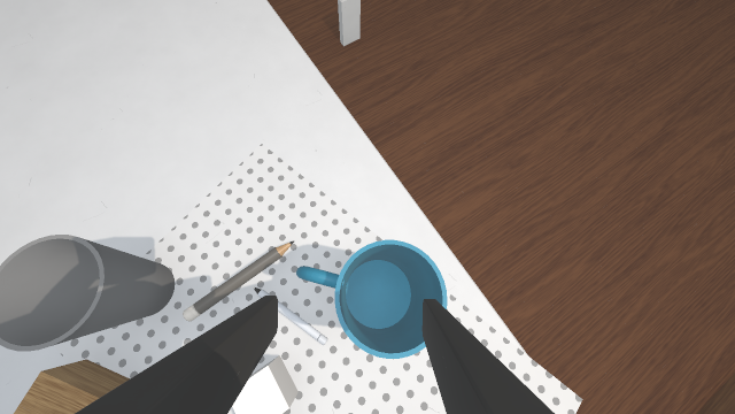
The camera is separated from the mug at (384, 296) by 0.278 m.
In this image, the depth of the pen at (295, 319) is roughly 0.266 m.
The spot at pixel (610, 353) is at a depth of 1.052 m.
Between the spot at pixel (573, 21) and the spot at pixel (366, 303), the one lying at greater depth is the spot at pixel (573, 21).
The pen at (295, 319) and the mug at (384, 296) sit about 0.088 m from each other.
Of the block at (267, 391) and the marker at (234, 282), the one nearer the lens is the block.
